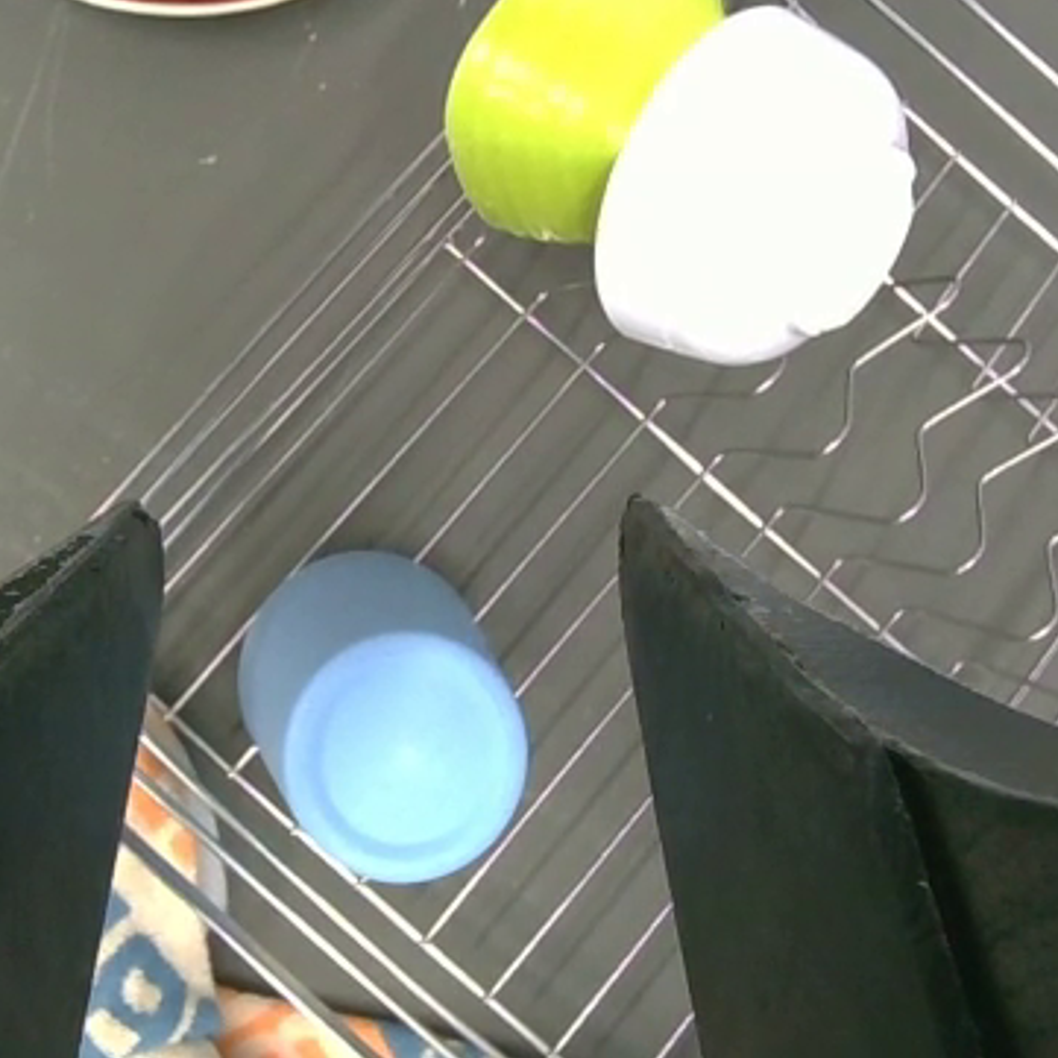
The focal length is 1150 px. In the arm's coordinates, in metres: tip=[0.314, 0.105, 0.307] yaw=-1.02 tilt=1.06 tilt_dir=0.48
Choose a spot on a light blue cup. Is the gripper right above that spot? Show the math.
Light blue cup: pixel (382, 719)
Spot straight below the gripper: (301, 559)
Offset right in the picture ≈ 0.014 m
Offset up in the picture ≈ -0.040 m
Picture right, in the arm's axes = (cos(yaw), sin(yaw)) = (cos(-1.02), sin(-1.02)) = (0.523, -0.852)
Picture up, in the arm's axes = (-sin(yaw), cos(yaw)) = (0.852, 0.523)
Move = offset right · picture right + offset up · picture up = 0.014 · (0.523, -0.852) + (-0.040) · (0.852, 0.523) = (-0.027, -0.033) m
Target = tip + move = (0.314, 0.105) + (-0.027, -0.033) = (0.287, 0.072) m
Length of the move = √((-0.027)² + (-0.033)²) = 0.043 m
Lined up (within 0.02 m)? 0.043 ≥ 0.02, so no
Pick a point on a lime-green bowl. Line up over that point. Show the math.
Lime-green bowl: pixel (567, 60)
Spot straight below the gripper: (301, 559)
Offset right in the picture ≈ 0.065 m
Offset up in the picture ≈ 0.136 m
Picture right, in the arm's axes = (cos(yaw), sin(yaw)) = (cos(-1.02), sin(-1.02)) = (0.523, -0.852)
Picture up, in the arm's axes = (-sin(yaw), cos(yaw)) = (0.852, 0.523)
Move = offset right · picture right + offset up · picture up = 0.065 · (0.523, -0.852) + 0.136 · (0.852, 0.523) = (0.150, 0.016) m
Target = tip + move = (0.314, 0.105) + (0.150, 0.016) = (0.464, 0.121) m
Length of the move = √(0.150² + 0.016²) = 0.151 m
Lined up before the move (within 0.02 m)? 0.151 ≥ 0.02, so no
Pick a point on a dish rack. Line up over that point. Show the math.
Dish rack: pixel (1053, 470)
Spot straight below the gripper: (301, 559)
Offset right in the picture ≈ 0.305 m
Offset up in the picture ≈ 0.037 m
Picture right, in the arm's axes = (cos(yaw), sin(yaw)) = (cos(-1.02), sin(-1.02)) = (0.523, -0.852)
Picture up, in the arm's axes = (-sin(yaw), cos(yaw)) = (0.852, 0.523)
Move = offset right · picture right + offset up · picture up = 0.305 · (0.523, -0.852) + 0.037 · (0.852, 0.523) = (0.191, -0.241) m
Target = tip + move = (0.314, 0.105) + (0.191, -0.241) = (0.505, -0.136) m
Length of the move = √(0.191² + (-0.241)²) = 0.308 m
Lined up before the move (within 0.02 m)? 0.308 ≥ 0.02, so no
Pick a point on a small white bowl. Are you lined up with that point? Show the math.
Small white bowl: pixel (760, 186)
Spot straight below the gripper: (301, 559)
Offset right in the picture ≈ 0.116 m
Offset up in the picture ≈ 0.099 m
Picture right, in the arm's axes = (cos(yaw), sin(yaw)) = (cos(-1.02), sin(-1.02)) = (0.523, -0.852)
Picture up, in the arm's axes = (-sin(yaw), cos(yaw)) = (0.852, 0.523)
Move = offset right · picture right + offset up · picture up = 0.116 · (0.523, -0.852) + 0.099 · (0.852, 0.523) = (0.145, -0.047) m
Target = tip + move = (0.314, 0.105) + (0.145, -0.047) = (0.459, 0.058) m
Length of the move = √(0.145² + (-0.047)²) = 0.152 m
Lined up (within 0.02 m)? 0.152 ≥ 0.02, so no
